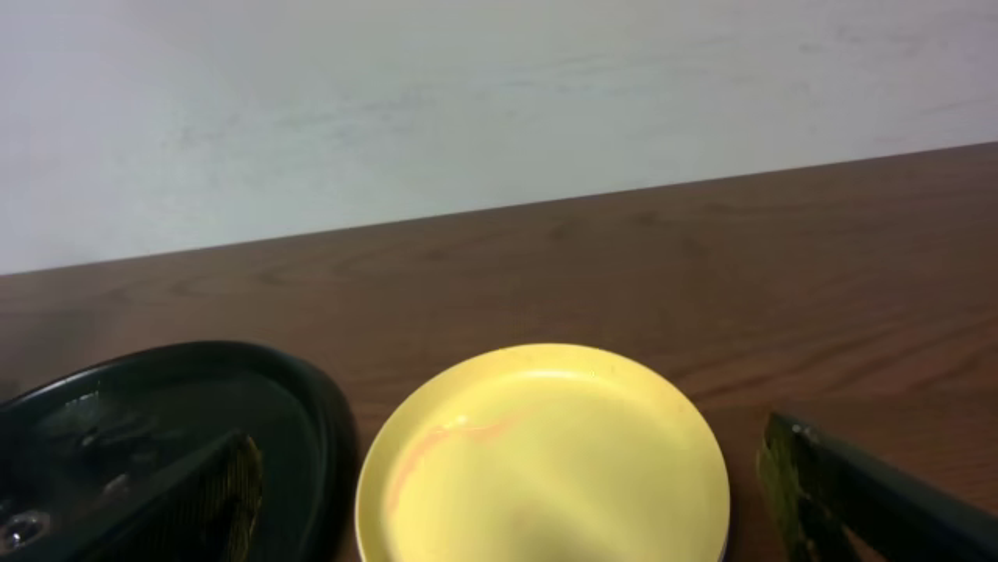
How far off are the gripper fingertips from the yellow plate at pixel [515, 523] (inches)? Answer in JSON.
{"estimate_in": 8}
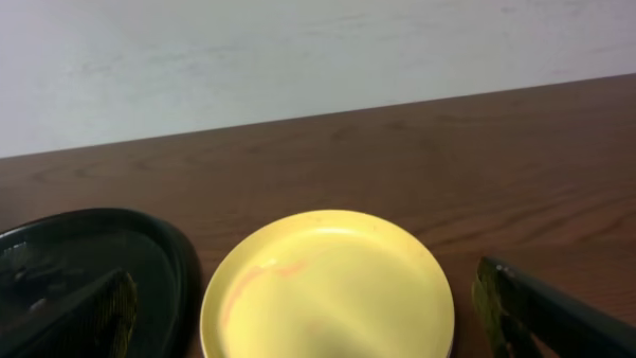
How far off are the gripper fingertips from the plate at pixel [313, 332] (inches)? Answer in JSON.
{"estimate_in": 8}
